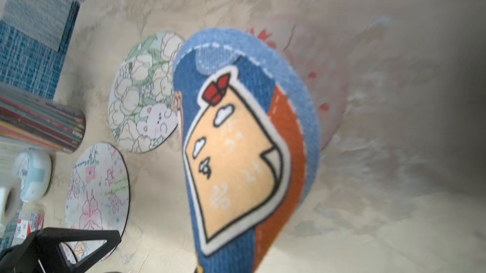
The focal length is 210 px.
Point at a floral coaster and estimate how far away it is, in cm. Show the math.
Location: (142, 110)
Endpoints: (141, 152), (148, 37)
Size in pixels = √((148 − 141)² + (152 − 37)²) = 115 px
Actual size ≈ 18.1 cm
Distance = focal length × actual size ÷ size in pixels = 210 × 18.1 ÷ 115 = 33.1 cm
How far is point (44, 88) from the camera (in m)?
0.543
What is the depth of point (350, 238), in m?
0.181
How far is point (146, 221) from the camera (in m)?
0.296
